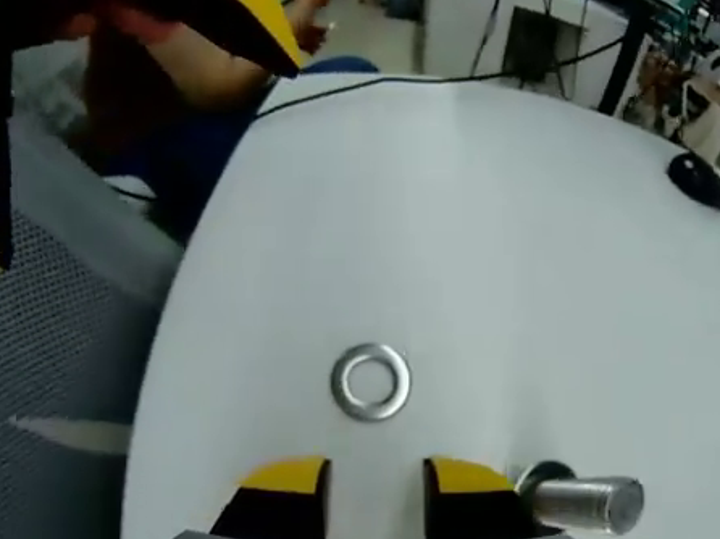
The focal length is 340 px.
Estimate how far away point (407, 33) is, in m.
2.238
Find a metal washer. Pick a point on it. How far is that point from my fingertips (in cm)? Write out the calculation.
Where the fingertips would meet: pixel (373, 467), depth ≈ 12.5 cm
Metal washer: pixel (368, 352), depth ≈ 16.2 cm
Forward = object depth − fingertip depth = 16.2 − 12.5 = 3.7 cm
Right of the fingertips ≈ -0.1 cm
Down from the fingertips ≈ -4.2 cm
Straight-line distance = √(forward² + right² + down²) = √(3.7² + (-0.1)² + (-4.2)²) = 5.6 cm
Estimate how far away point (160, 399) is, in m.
0.154
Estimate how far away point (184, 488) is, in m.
0.133
